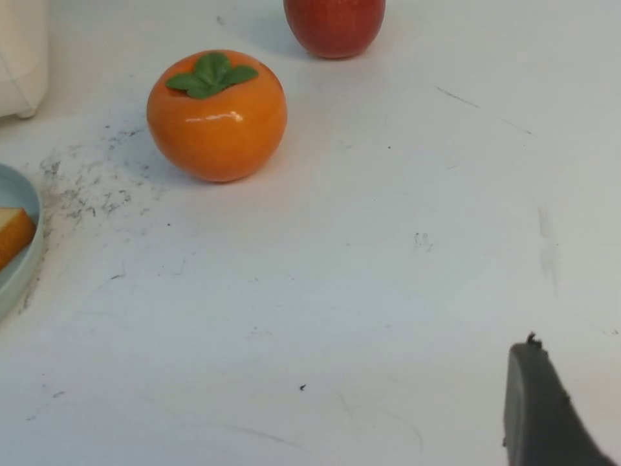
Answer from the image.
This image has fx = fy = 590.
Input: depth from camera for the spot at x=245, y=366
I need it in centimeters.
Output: 26.8
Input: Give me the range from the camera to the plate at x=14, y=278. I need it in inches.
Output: 12.7
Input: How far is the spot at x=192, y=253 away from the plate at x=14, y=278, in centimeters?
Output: 9.0
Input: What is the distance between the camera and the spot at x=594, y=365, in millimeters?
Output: 242
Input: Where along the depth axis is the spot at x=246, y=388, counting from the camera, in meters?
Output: 0.259
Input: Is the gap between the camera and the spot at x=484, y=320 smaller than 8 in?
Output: Nope.
